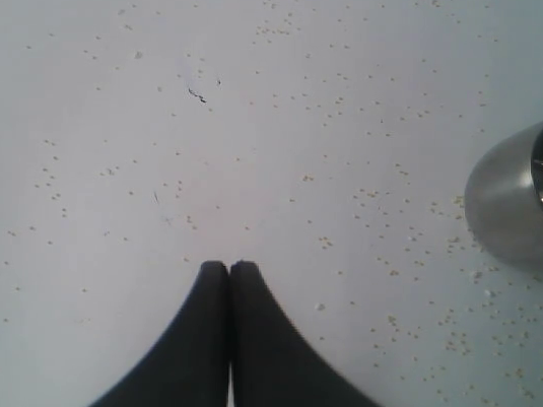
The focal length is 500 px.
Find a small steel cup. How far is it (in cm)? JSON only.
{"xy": [505, 193], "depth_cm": 23.5}
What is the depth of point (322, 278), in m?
0.28
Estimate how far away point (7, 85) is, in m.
0.32
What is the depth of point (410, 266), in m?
0.28
